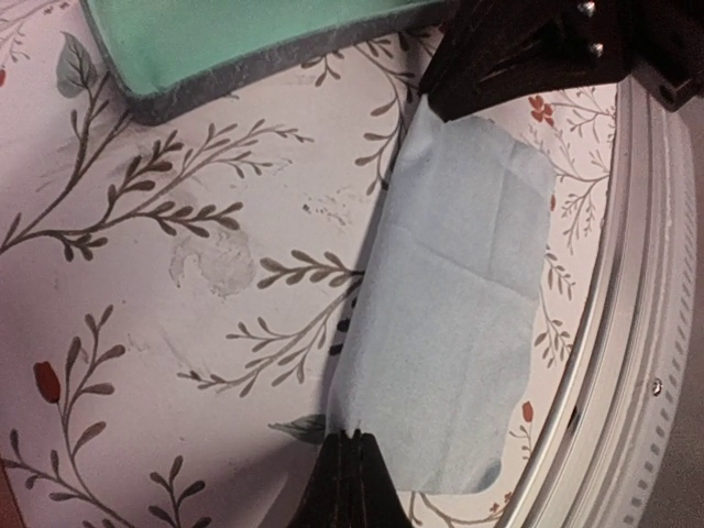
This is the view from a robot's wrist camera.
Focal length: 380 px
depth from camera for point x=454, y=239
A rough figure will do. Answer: 12 cm
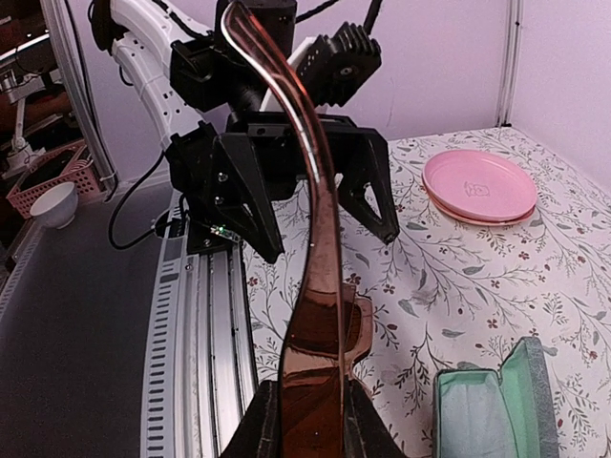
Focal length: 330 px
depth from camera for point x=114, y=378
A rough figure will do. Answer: 31 cm
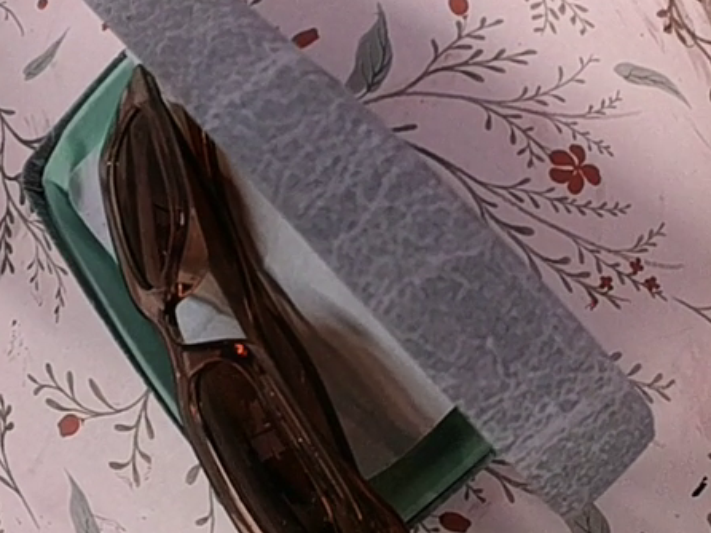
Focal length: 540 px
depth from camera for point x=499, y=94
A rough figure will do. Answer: 15 cm
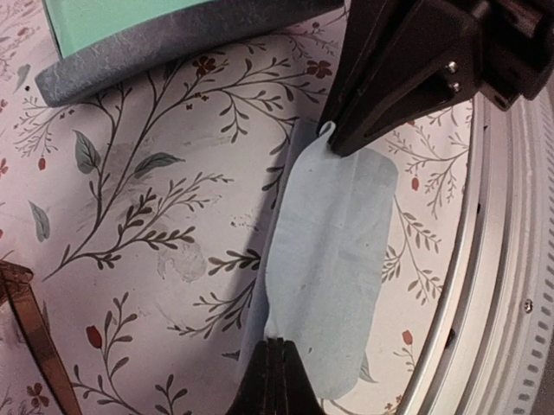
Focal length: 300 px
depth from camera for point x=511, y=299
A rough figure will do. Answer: 15 cm
